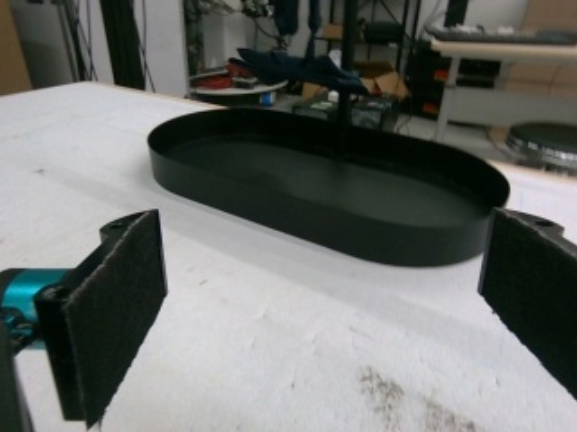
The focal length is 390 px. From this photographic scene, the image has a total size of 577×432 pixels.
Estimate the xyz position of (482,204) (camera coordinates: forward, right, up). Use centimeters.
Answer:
(29.9, 14.7, 0.9)

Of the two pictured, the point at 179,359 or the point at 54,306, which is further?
the point at 179,359

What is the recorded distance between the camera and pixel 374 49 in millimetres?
3047

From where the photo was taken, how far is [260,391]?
162 mm

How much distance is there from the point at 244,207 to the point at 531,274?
20.6 cm

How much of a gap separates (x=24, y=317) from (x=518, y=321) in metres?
0.10

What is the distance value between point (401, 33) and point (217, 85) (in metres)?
1.41

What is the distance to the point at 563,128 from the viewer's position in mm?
1229

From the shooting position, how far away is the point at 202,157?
0.37 metres

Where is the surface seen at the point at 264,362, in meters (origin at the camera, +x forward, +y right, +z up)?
(0.174, -0.011, -0.066)

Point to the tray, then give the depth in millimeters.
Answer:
[404, 243], 228 millimeters

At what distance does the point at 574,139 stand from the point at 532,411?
49.78 inches

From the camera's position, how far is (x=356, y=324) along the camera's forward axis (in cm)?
19.6

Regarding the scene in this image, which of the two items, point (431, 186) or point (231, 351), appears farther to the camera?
point (431, 186)

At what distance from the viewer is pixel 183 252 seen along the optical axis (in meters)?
0.24

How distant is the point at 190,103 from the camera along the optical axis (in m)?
0.55

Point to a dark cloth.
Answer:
(305, 69)

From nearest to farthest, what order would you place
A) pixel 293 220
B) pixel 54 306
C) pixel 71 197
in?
pixel 54 306 < pixel 293 220 < pixel 71 197

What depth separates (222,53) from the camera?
3164 mm
